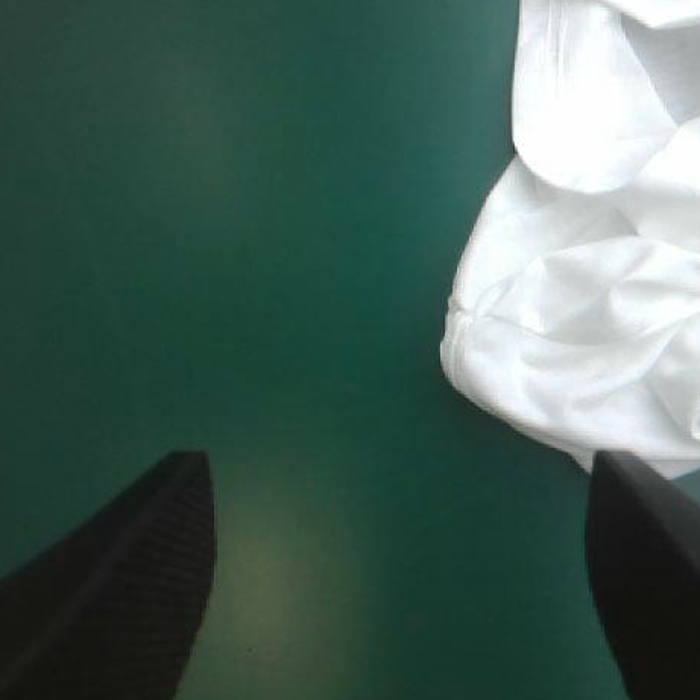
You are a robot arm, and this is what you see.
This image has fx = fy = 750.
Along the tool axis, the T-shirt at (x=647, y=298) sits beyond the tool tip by 18.1 centimeters.
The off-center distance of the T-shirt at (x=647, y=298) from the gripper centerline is 10.0 centimeters right.
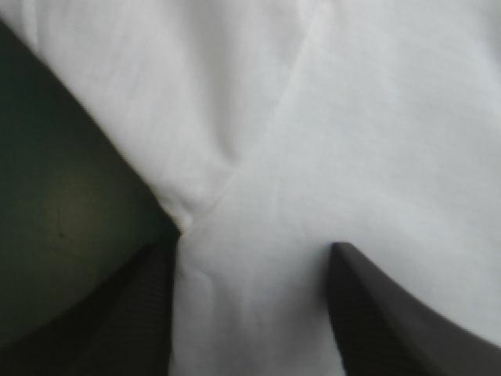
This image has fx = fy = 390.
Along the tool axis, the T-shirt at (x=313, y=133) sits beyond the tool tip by 1.3 centimeters.
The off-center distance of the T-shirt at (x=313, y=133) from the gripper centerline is 1.9 centimeters right.
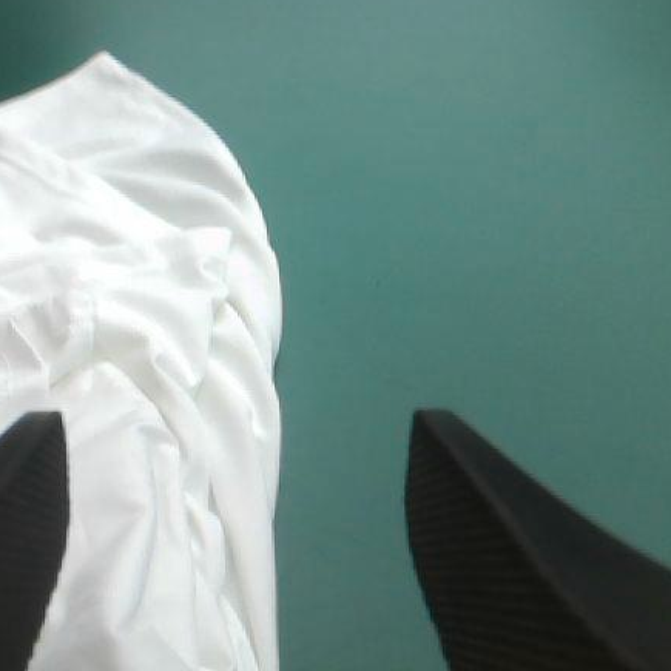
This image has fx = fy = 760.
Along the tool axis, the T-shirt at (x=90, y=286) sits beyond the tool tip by 25.1 centimeters.
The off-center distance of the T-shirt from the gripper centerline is 7.2 centimeters left.
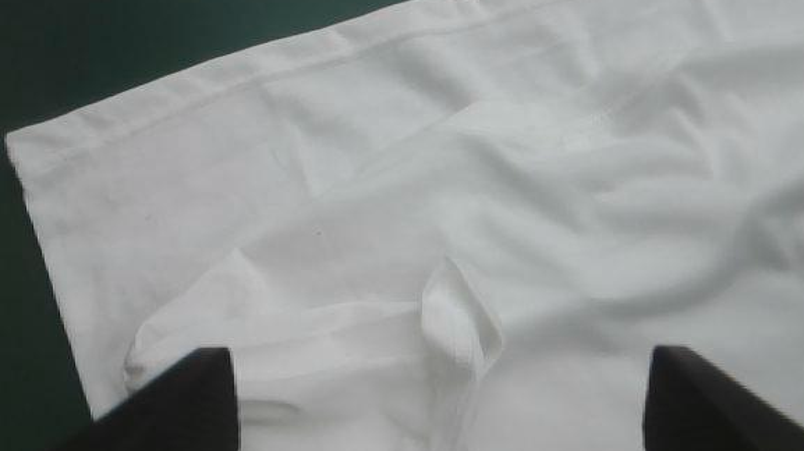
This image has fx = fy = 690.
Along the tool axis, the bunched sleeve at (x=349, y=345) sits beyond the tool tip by 18.3 centimeters.
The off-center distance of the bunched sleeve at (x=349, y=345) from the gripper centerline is 4.3 centimeters left.
